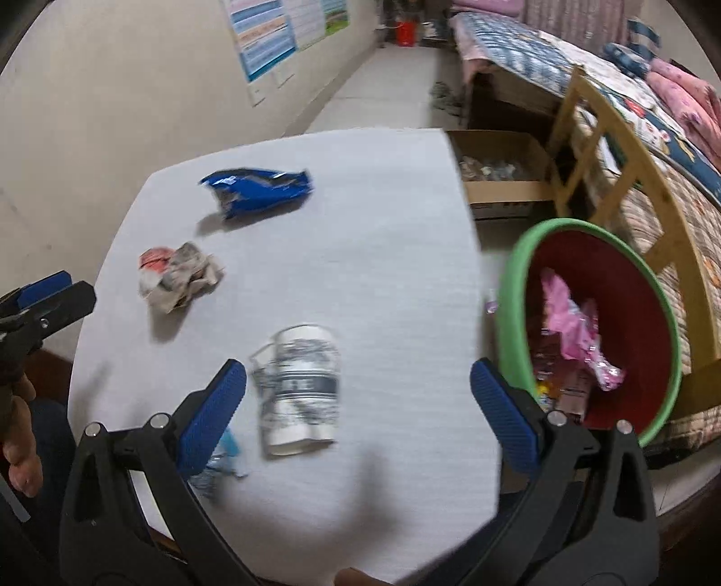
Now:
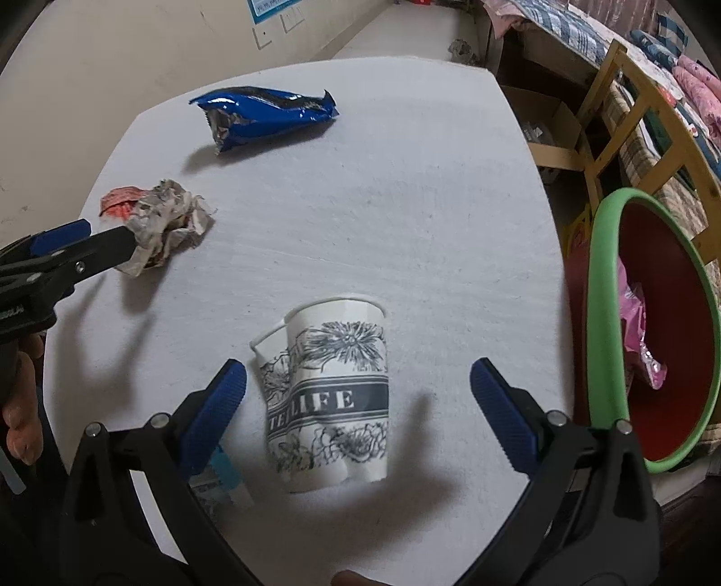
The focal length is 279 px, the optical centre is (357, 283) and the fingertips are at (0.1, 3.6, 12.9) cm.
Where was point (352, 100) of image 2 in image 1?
[325, 173]
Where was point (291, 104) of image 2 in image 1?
[276, 182]
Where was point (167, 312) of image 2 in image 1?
[189, 340]
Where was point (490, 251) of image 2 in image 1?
[422, 290]
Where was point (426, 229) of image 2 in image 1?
[374, 276]
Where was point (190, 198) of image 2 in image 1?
[205, 257]
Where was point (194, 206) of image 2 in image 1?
[208, 263]
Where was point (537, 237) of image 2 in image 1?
[463, 274]
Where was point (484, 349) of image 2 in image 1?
[419, 369]
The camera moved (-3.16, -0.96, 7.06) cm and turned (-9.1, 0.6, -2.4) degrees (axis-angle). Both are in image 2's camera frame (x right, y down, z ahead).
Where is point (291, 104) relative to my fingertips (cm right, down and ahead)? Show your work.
In image 1: (276, 182)
Lens distortion: too large to triangulate
Estimated depth: about 19.6 cm
Right of the camera: about -5.6 cm
Down from the camera: about -15.2 cm
From the fingertips = (right, down, depth) - fingertips = (-5.6, -15.2, 19.6) - (0.1, 3.6, 12.9) = (-5.7, -18.8, 6.7) cm
Between the fingers? no
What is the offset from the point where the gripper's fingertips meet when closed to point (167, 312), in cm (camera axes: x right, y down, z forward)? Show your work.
In image 1: (189, 340)
Lens distortion: too large to triangulate
Estimated depth: about 16.9 cm
Right of the camera: about -14.0 cm
Down from the camera: about 2.1 cm
From the fingertips = (right, down, depth) - fingertips = (-14.0, 2.1, 16.9) - (0.1, 3.6, 12.9) = (-14.1, -1.5, 4.0) cm
Between the fingers? no
